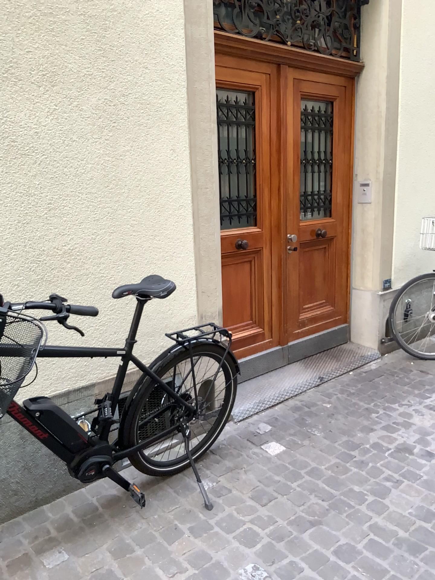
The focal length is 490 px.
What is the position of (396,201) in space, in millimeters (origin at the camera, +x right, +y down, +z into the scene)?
(1420, -691, 3877)

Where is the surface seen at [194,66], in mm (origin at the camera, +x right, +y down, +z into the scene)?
(-119, -1128, 2463)

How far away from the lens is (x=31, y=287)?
6.76ft

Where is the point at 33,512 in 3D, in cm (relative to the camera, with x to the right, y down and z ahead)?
(-83, 100, 218)

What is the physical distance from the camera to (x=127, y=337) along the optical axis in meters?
2.13

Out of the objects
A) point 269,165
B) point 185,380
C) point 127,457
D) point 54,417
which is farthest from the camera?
point 269,165

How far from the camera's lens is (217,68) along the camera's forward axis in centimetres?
291

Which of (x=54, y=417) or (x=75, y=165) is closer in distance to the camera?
(x=54, y=417)

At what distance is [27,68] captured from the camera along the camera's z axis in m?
1.94

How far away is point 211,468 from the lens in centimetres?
246

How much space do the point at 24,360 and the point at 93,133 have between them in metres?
1.13

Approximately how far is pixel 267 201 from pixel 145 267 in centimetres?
123

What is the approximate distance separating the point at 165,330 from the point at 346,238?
2.01 meters

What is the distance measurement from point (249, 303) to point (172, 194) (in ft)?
3.95

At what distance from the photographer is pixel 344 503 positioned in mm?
2191

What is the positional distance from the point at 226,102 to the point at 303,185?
0.91 meters

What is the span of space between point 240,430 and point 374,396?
39.0 inches

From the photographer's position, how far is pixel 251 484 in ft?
7.64

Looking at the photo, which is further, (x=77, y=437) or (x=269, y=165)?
(x=269, y=165)

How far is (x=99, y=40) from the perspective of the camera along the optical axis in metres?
2.11

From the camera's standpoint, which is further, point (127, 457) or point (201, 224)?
point (201, 224)

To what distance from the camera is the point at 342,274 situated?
401 centimetres

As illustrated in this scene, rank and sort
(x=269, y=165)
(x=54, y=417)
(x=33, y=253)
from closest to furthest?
(x=54, y=417) → (x=33, y=253) → (x=269, y=165)
